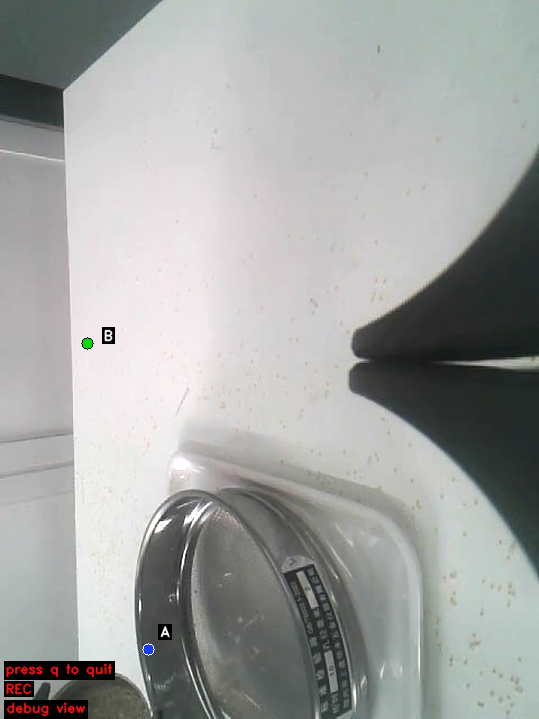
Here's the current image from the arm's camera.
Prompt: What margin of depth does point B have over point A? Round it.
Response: By about 8 inches.

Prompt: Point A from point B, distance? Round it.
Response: Straight line: 14 inches.

